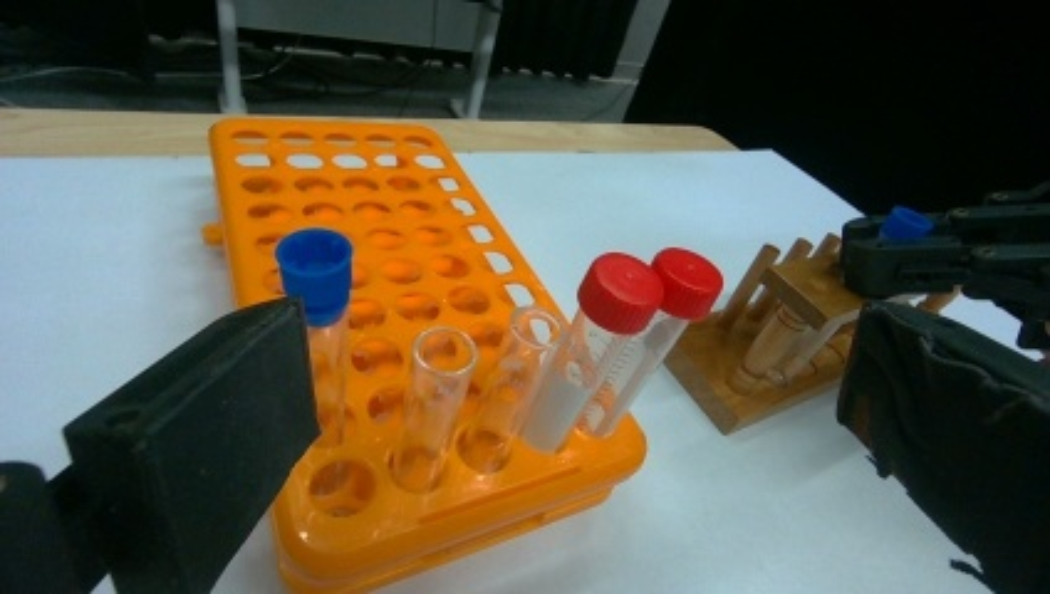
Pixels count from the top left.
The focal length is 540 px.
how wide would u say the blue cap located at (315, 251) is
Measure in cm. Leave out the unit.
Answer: 1.4
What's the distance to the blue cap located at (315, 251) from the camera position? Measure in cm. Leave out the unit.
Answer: 12.4
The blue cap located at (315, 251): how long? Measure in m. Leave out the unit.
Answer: 0.022
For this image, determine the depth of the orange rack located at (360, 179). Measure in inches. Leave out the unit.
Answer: 10.8
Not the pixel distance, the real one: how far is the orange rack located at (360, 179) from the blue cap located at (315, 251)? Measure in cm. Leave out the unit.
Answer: 16.4
